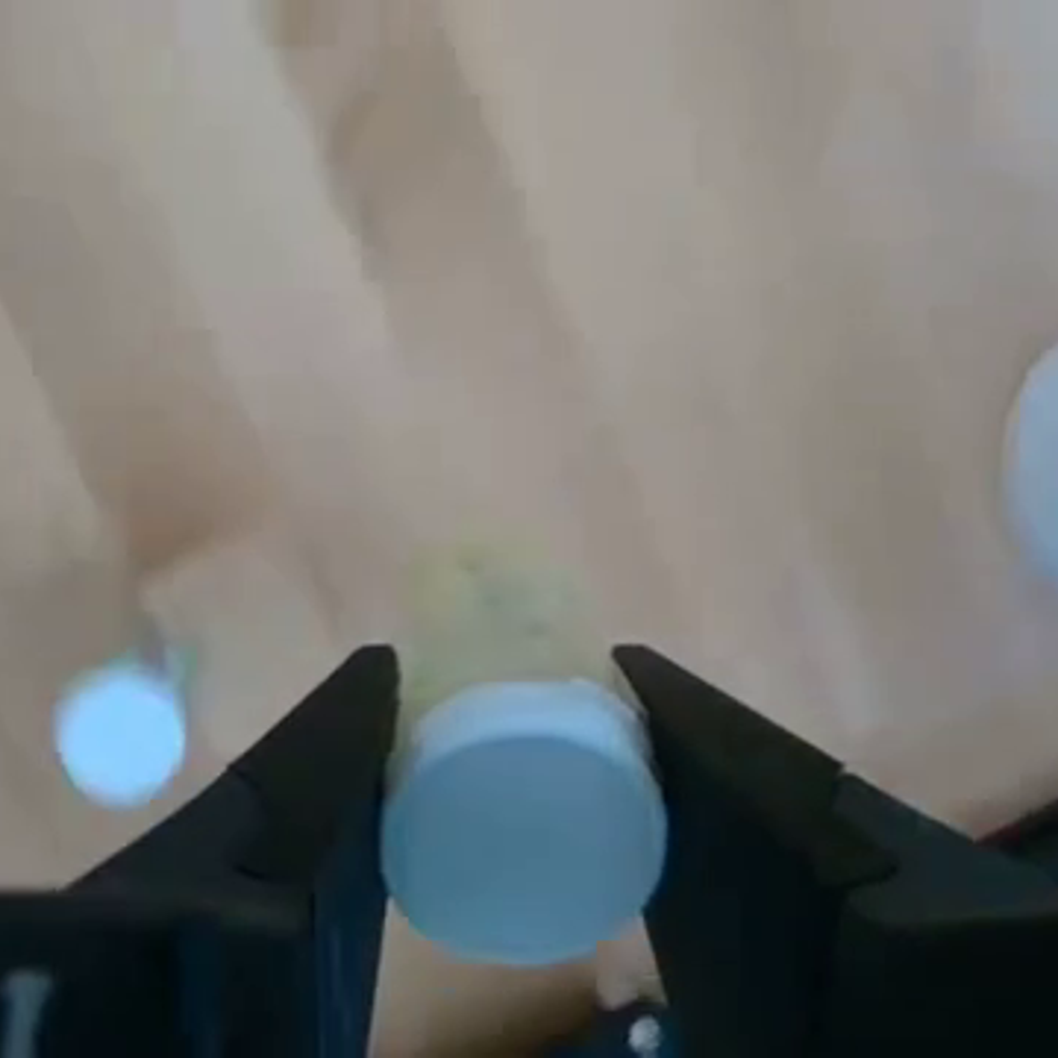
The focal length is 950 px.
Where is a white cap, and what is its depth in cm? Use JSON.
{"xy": [124, 706], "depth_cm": 19.6}
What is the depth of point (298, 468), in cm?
26.1
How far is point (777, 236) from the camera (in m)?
0.277
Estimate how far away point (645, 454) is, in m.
0.277
